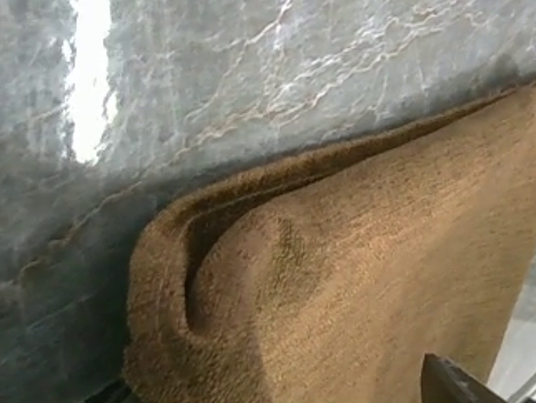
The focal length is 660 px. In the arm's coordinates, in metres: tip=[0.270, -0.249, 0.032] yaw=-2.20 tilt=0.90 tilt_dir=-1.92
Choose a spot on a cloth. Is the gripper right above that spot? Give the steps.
Cloth: at (295, 285)
Spot straight below the gripper: (210, 326)
Offset right in the picture ≈ 0.015 m
Offset up in the picture ≈ 0.011 m
Picture right, in the arm's axes = (cos(yaw), sin(yaw)) = (cos(-2.20), sin(-2.20)) = (-0.589, -0.808)
Picture up, in the arm's axes = (-sin(yaw), cos(yaw)) = (0.808, -0.589)
Move = offset right × picture right + offset up × picture up = 0.015 × (-0.589, -0.808) + 0.011 × (0.808, -0.589) = (0.000, -0.019) m
Target = tip + move = (0.270, -0.249) + (0.000, -0.019) = (0.270, -0.268) m
Length of the move = √(0.000² + (-0.019)²) = 0.019 m
Lined up (within 0.02 m)? 0.019 < 0.02, so yes
